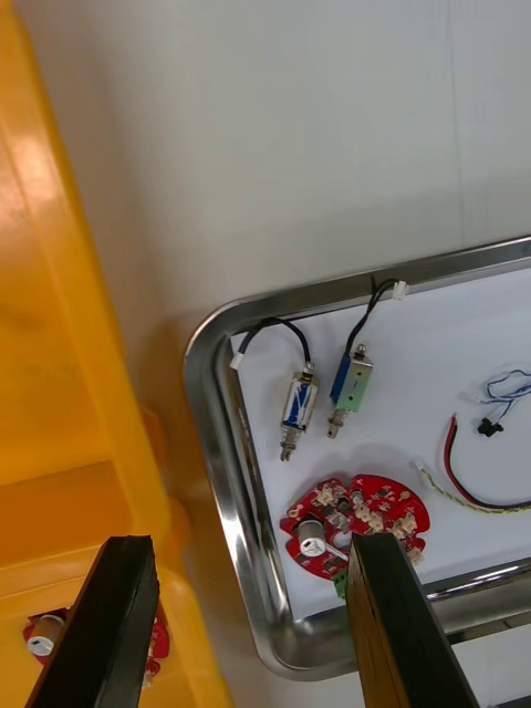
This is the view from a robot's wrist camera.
Estimate how far the spot at pixel 269,281 lies from the spot at pixel 86,455 in the physical scene. [mm] Just the number. 143
Tell me the distance from the viewpoint to the spot at pixel 357,71. [mm] Just the number. 212
Which one is deeper in the image, the spot at pixel 354,365 or the spot at pixel 112,435? spot at pixel 354,365
I want to know how far the spot at pixel 269,281 is from the camera. [mm] Just the number. 234
How far back from the lens is the spot at pixel 153,666, in mm? Just the number. 280
Report the depth value at the spot at pixel 321,551. [mm] Just the number. 258
